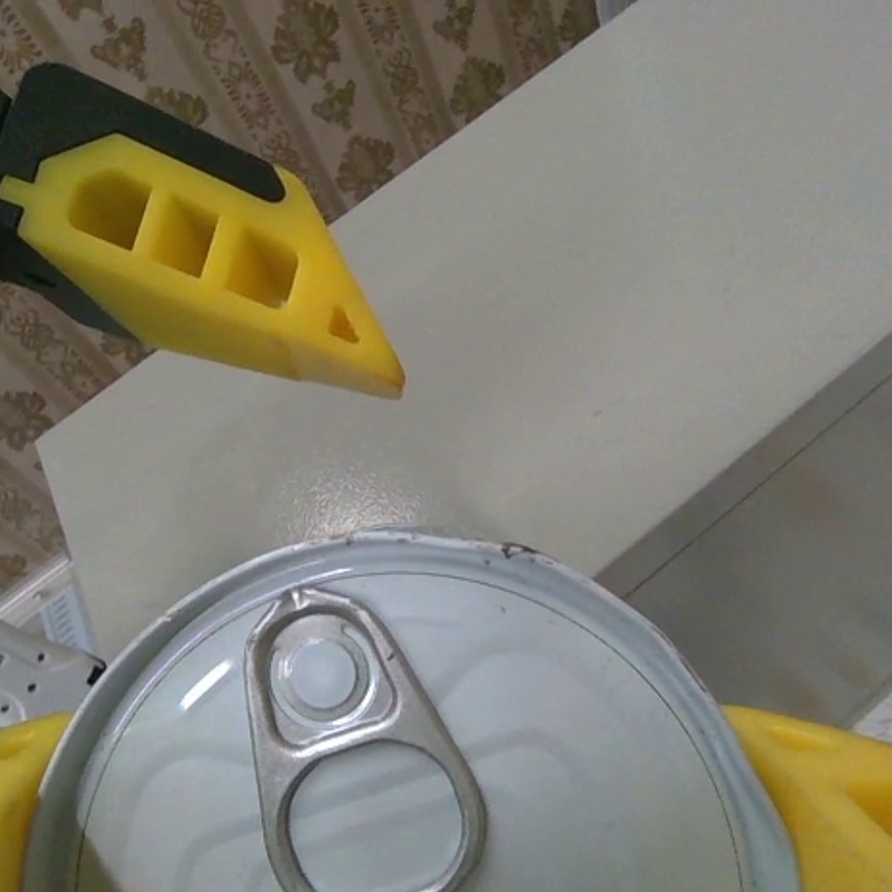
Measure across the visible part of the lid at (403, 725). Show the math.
Physical size ≈ 6.5 cm
Edge pixels: (69, 727), (727, 725)
Apparent size = √((727 − 69)² + (727 − 725)²) = 658 px
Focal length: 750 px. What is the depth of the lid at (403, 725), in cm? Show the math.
Distance = focal length × physical size ÷ apparent size = 750 × 6.5 ÷ 658 = 7.4 cm
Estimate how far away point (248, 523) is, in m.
0.237
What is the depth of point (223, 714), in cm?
7.6
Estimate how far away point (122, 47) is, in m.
0.589
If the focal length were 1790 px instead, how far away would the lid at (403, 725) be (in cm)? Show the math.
Distance = focal length × physical size ÷ apparent size = 1790 × 6.5 ÷ 658 = 17.7 cm
